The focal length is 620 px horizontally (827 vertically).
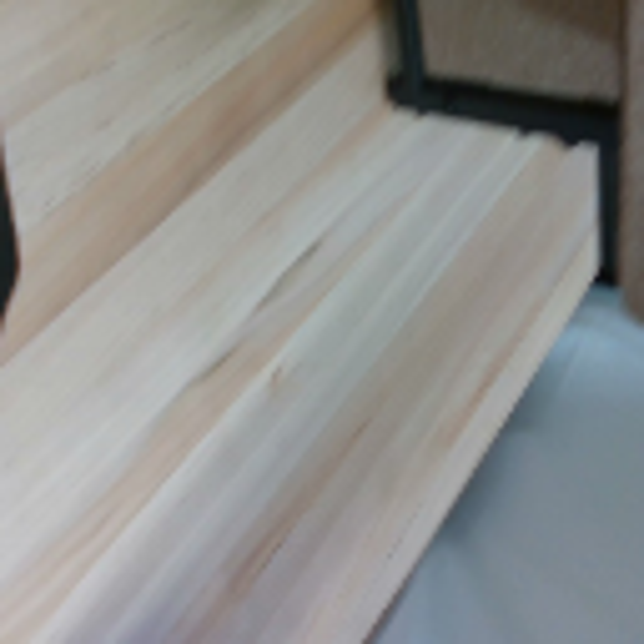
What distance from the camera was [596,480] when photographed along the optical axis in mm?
661

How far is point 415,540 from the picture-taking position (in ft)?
1.899

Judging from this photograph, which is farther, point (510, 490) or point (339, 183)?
point (510, 490)

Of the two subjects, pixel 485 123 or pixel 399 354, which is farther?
pixel 399 354

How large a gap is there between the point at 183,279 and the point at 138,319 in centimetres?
3.2

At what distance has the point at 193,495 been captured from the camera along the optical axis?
40.0 cm

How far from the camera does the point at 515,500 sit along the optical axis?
0.656m

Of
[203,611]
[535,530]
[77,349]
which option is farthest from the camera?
[535,530]

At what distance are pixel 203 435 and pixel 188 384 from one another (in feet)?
0.098

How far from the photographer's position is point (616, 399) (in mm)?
715

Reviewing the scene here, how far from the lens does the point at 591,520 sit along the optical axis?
63.7 centimetres

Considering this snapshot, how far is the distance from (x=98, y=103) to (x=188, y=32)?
0.060 m

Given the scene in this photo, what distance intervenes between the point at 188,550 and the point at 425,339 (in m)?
0.241

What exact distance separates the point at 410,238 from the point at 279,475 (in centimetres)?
17.6

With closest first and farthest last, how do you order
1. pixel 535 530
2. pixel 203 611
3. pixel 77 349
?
pixel 77 349
pixel 203 611
pixel 535 530

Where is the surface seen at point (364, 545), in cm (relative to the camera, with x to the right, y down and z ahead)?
(3.6, 14.4, 52.9)

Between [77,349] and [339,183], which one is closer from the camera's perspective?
[77,349]

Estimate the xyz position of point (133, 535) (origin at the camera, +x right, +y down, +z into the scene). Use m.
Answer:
(-0.114, 0.097, 0.376)

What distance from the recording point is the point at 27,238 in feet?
1.009

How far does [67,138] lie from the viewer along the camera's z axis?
312 mm

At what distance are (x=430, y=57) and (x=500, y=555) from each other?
390mm

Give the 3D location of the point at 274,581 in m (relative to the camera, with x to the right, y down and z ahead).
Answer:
(-0.036, 0.145, 0.463)

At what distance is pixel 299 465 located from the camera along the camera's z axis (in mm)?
460
